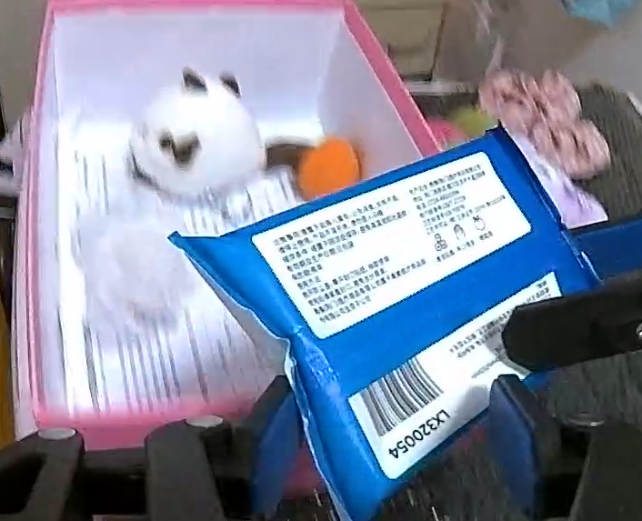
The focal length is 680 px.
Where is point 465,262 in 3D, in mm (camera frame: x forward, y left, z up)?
(174, -37, -1)

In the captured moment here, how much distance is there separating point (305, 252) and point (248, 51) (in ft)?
1.059

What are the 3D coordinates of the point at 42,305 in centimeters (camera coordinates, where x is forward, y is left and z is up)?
(26.1, 11.4, -1.9)

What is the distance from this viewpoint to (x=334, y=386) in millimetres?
148

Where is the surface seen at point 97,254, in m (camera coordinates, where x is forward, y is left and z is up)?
(0.398, 0.136, 0.003)

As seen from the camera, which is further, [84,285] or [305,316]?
[84,285]

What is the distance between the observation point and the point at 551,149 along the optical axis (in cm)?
51.2

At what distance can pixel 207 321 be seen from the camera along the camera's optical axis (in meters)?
0.381

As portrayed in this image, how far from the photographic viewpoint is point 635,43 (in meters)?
1.029

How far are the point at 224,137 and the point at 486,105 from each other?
245mm

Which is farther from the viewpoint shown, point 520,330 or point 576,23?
point 576,23

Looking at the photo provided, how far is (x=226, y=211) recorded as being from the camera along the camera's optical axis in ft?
1.439

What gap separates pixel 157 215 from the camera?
427mm

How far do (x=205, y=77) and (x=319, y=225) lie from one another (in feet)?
0.918

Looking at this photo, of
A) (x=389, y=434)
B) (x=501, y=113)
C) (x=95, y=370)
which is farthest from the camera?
(x=501, y=113)

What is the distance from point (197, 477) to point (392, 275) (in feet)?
0.292

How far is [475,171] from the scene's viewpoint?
0.191 meters

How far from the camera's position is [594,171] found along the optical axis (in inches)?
20.93

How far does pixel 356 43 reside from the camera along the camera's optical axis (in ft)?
1.417

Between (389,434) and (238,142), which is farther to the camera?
(238,142)

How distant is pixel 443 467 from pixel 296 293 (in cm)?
22.8

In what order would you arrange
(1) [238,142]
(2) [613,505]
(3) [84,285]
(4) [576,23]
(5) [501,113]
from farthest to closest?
(4) [576,23], (5) [501,113], (1) [238,142], (3) [84,285], (2) [613,505]

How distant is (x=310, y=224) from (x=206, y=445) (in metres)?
0.075
